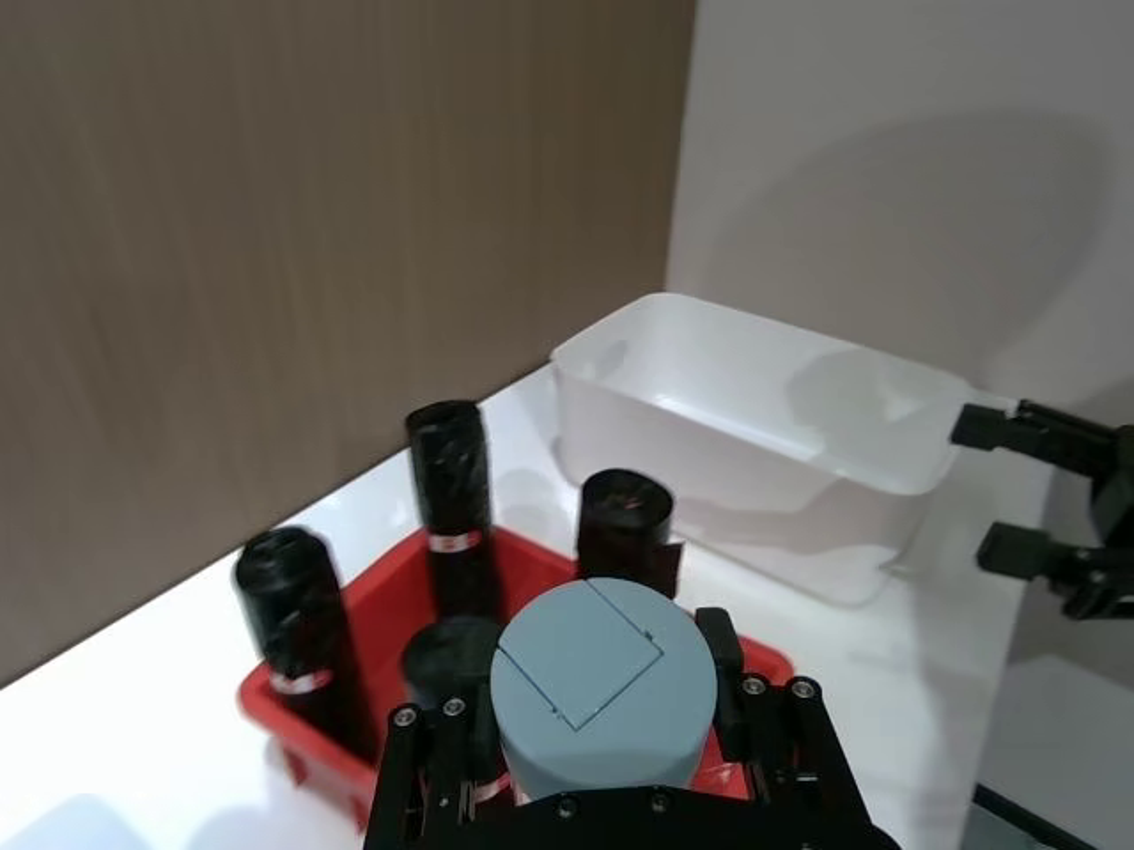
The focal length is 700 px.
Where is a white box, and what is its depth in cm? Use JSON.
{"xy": [741, 411], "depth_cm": 65.9}
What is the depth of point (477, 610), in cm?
43.1
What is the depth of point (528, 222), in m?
0.660
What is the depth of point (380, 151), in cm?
50.1
